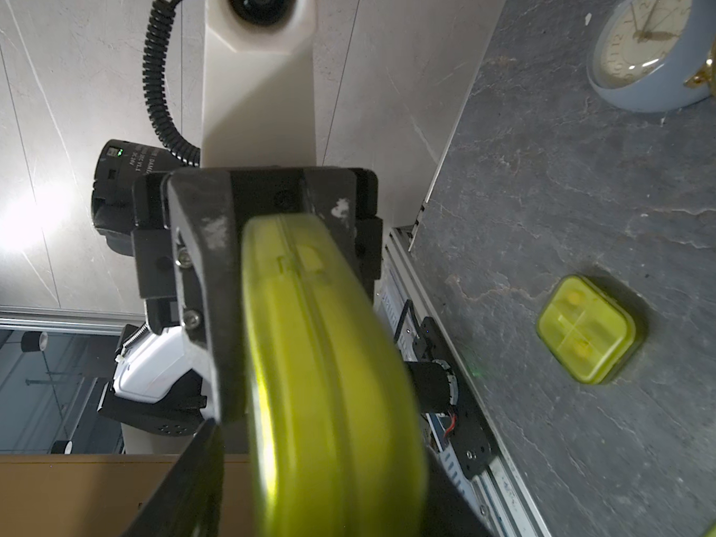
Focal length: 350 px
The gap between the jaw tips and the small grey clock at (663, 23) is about 317 mm.
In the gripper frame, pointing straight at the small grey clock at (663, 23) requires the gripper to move up.
